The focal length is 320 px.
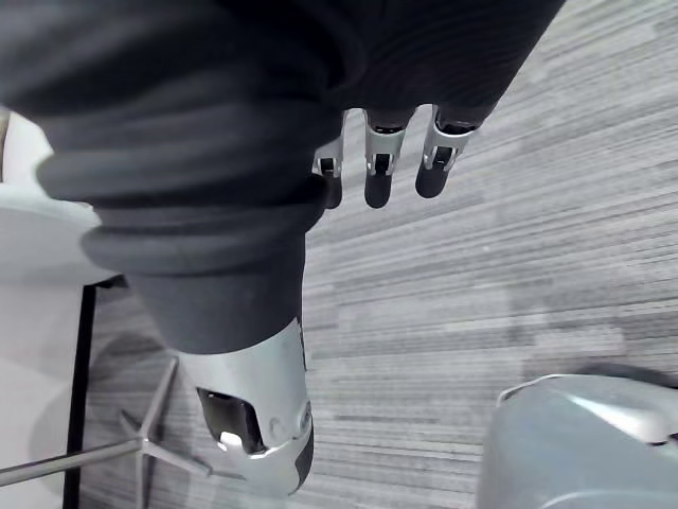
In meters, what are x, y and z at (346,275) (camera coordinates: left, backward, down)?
(-0.038, -0.745, 0.019)

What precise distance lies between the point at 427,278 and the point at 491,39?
0.60 meters

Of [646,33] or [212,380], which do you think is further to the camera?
[646,33]

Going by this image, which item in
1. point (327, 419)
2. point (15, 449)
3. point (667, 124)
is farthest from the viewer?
point (15, 449)

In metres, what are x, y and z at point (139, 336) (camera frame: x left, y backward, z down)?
(0.685, -1.145, 0.249)

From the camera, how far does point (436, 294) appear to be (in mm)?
627

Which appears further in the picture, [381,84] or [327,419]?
[327,419]

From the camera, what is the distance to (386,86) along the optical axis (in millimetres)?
82

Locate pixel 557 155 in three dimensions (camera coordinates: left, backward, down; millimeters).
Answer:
(-402, -567, -198)

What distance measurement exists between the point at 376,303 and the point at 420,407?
0.709 feet

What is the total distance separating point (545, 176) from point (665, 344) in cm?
31.3

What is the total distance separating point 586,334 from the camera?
498 mm

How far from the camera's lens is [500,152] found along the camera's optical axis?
0.62m

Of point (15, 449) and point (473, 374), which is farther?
point (15, 449)

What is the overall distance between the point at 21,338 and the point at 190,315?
1440mm

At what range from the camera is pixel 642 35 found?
0.53m

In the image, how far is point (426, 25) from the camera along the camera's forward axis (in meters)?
0.07

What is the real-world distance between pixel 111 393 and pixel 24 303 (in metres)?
0.43

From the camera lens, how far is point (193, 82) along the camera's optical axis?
4.5 cm

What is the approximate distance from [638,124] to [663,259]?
0.23 m

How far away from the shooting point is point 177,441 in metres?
0.93

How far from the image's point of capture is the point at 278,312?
7.2 cm

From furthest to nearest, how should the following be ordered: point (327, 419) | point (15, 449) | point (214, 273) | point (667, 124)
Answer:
1. point (15, 449)
2. point (327, 419)
3. point (667, 124)
4. point (214, 273)
